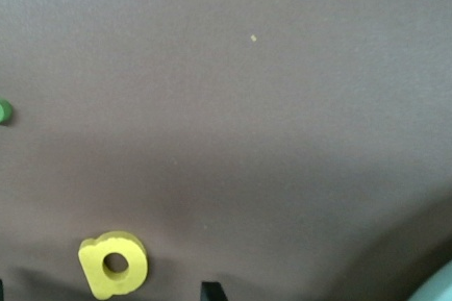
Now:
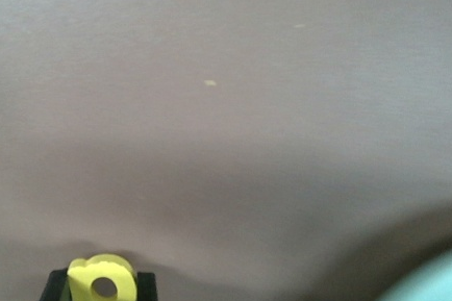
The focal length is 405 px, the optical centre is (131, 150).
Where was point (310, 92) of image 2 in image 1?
[362, 50]
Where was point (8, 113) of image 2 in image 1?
[34, 68]
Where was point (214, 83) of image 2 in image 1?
[258, 39]
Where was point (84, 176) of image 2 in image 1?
[115, 139]
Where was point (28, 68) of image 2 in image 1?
[57, 19]
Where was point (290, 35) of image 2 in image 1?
out of view
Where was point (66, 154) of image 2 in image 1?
[95, 115]
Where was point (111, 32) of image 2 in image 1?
out of view
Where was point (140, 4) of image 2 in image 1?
out of view
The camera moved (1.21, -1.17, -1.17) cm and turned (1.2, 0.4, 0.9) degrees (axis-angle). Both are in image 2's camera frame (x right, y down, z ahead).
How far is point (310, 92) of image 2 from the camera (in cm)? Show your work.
In image 1: (362, 50)
Lens distortion: small
With the camera's turn undone = (362, 50) rotated by (-1.2, -0.4, -0.9) degrees = (356, 56)
Disparity in x = 356 − 310 = 46 px
Pixels from centre = 356 − 131 = 225 px
Depth = (focal length × move right − pixels from centre × move ahead) ÷ disparity = (405 × 1.21 − 225 × (-1.17)) ÷ 46 = (490.05 − (-263.25)) ÷ 46 = 753.3 ÷ 46 = 16.4 cm
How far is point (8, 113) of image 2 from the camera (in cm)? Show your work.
In image 1: (34, 68)
Lens distortion: small
With the camera's turn undone = (34, 68) rotated by (-1.2, -0.4, -0.9) degrees = (30, 78)
Disparity in y = 78 − 113 = -35 px
Pixels from centre = 78 − 150 = -72 px
Depth = (focal length × move down − pixels from centre × move ahead) ÷ disparity = (405 × (-1.17) − (-72) × (-1.17)) ÷ (-35) = (-473.85 − 84.24) ÷ (-35) = -558.09 ÷ (-35) = 15.9 cm
